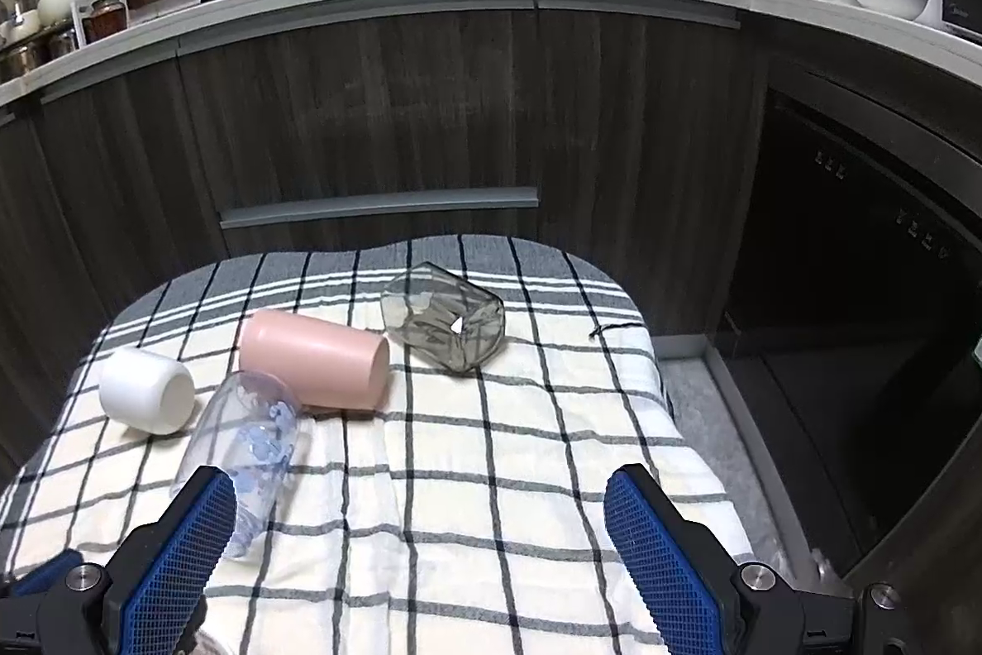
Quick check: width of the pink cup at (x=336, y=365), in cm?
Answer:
6.5cm
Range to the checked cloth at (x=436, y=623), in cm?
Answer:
25.8cm
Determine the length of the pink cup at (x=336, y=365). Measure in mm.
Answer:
117mm
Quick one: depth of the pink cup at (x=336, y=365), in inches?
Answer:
14.6in
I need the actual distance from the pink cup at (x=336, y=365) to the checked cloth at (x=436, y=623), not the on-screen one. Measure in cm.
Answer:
19.5cm
